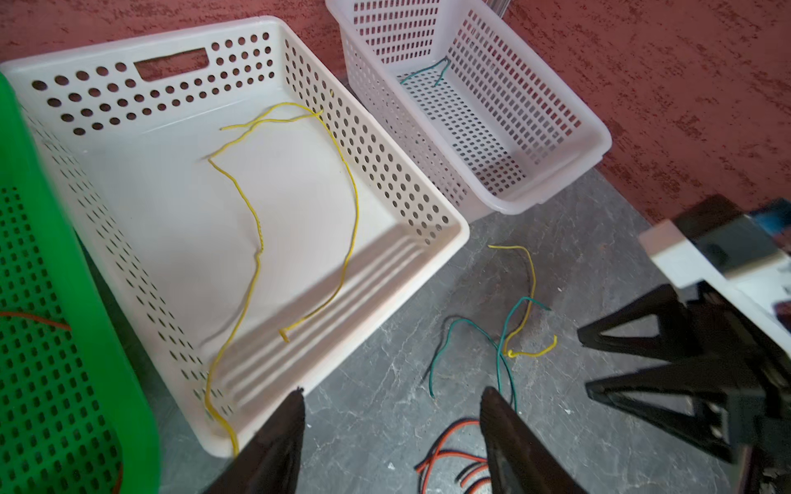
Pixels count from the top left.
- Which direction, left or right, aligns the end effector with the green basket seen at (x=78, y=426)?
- Left for the green basket seen at (x=78, y=426).
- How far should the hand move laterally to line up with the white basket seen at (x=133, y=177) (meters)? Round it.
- Something like 0.27 m to the left.
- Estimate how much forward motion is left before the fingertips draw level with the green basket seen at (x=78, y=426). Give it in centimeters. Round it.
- That'd be 6 cm.
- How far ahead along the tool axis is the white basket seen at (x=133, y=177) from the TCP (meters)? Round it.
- Roughly 0.22 m.
